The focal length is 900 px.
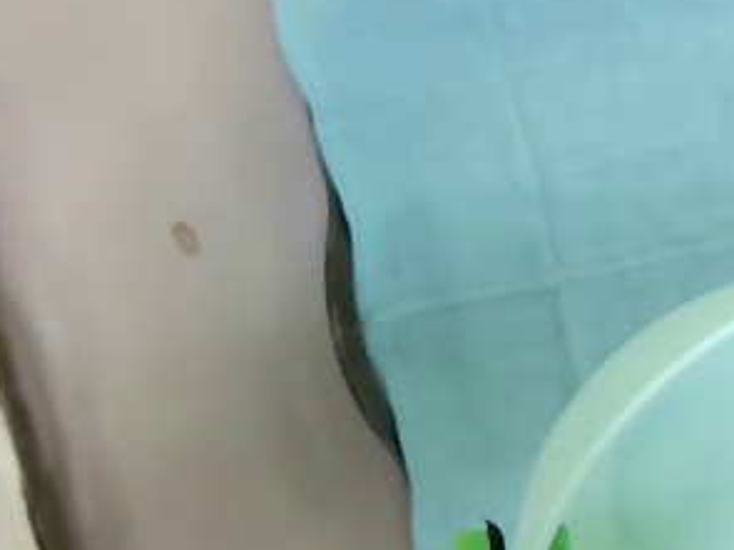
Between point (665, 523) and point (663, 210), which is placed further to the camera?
point (663, 210)

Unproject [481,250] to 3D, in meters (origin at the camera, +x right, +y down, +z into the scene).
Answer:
(0.045, -0.010, 0.356)

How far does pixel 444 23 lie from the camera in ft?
1.184

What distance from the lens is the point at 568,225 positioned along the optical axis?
1.134 ft

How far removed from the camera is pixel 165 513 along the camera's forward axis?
402 mm

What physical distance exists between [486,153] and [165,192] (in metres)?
0.140

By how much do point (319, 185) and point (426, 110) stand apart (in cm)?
5.8

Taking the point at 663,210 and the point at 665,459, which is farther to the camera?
the point at 663,210

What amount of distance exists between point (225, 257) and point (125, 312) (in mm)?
52

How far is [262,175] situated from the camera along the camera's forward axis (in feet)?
1.269

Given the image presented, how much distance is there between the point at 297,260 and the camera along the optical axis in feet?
1.281

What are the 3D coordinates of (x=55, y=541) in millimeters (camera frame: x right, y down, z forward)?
(-151, 127, 405)

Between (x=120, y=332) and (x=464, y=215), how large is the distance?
0.160 m

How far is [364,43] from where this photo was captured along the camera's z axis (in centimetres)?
36.4

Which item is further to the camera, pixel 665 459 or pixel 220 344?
pixel 220 344

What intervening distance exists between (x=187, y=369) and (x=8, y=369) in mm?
86

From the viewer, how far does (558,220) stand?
1.137 ft

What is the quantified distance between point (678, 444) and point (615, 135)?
0.205 m

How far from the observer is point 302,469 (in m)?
0.401

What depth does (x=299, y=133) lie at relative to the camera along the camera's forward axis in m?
0.385

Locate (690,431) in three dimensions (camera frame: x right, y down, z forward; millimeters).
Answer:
(60, 30, 160)
